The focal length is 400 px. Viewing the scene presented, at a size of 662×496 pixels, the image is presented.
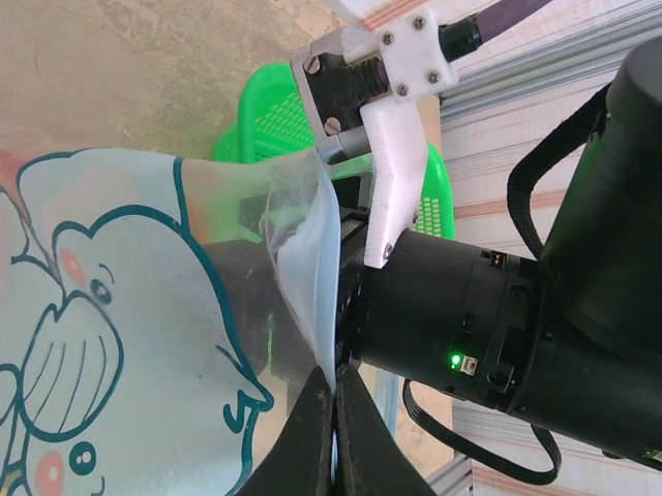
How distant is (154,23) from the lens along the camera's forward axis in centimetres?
36.4

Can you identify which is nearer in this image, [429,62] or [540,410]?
[429,62]

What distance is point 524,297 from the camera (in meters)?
0.131

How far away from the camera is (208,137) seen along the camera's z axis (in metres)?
0.396

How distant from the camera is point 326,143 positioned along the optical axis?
13.5 centimetres

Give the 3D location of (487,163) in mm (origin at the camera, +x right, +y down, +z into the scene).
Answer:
(331, -168, 828)

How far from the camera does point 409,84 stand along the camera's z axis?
11.1 centimetres

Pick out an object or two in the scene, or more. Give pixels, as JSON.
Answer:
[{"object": "crinkly transparent plastic bag", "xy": [124, 309]}]

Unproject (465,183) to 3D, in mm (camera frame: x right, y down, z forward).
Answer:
(295, -131, 853)

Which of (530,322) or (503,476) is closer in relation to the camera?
(530,322)

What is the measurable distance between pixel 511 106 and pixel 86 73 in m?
0.760

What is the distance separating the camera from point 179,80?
1.239 ft

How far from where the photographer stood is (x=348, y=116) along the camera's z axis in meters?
0.126

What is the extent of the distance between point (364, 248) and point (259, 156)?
0.326 meters

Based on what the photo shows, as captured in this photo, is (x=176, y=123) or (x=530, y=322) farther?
(x=176, y=123)

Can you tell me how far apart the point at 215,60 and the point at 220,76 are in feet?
0.056

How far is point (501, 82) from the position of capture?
2.640 feet

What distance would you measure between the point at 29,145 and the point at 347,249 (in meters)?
0.266
